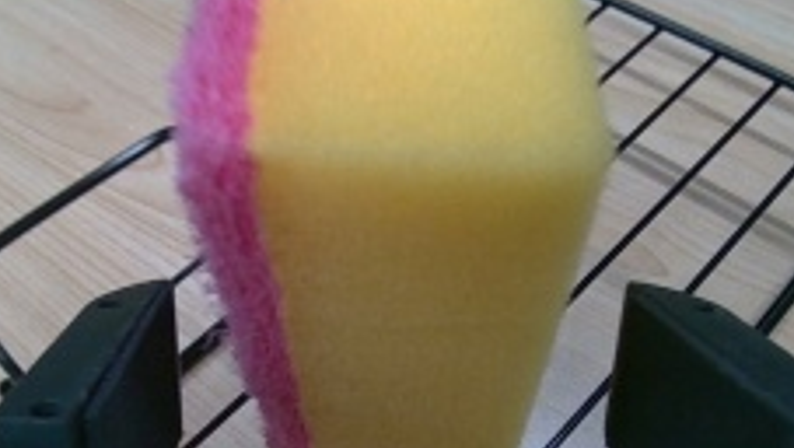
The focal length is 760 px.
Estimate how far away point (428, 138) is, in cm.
4.9
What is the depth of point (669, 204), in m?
0.223
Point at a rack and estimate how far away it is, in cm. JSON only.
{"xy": [764, 162], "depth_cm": 22.9}
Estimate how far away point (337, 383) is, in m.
0.075
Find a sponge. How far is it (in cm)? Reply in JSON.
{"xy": [393, 152], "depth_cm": 5.0}
